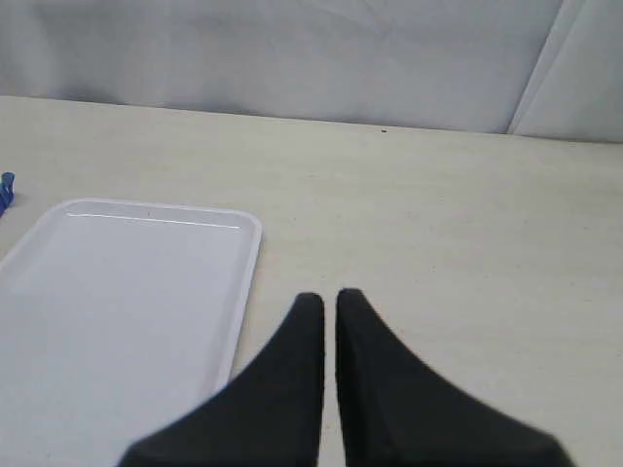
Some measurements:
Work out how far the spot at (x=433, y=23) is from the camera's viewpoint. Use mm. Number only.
586

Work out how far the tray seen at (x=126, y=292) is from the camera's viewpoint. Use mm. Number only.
386

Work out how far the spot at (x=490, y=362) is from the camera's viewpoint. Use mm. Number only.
350

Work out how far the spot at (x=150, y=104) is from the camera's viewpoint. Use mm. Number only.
694

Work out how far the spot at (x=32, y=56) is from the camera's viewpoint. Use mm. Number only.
667

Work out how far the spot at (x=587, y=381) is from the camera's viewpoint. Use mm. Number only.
342

